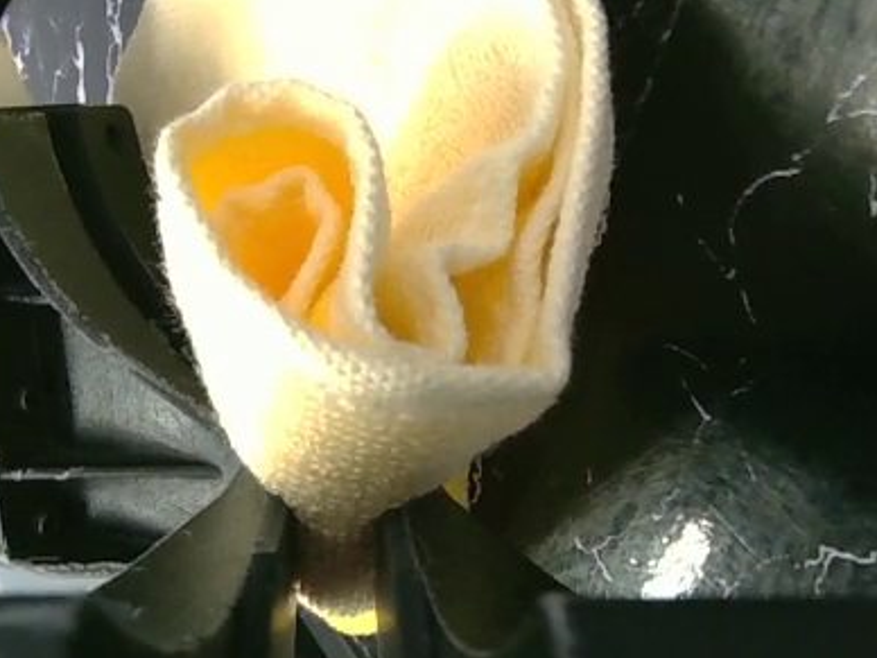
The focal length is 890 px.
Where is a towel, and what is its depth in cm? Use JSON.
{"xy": [365, 71], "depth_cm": 15.5}
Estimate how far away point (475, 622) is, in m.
0.070
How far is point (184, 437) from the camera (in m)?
0.184
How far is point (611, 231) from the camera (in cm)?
14.0
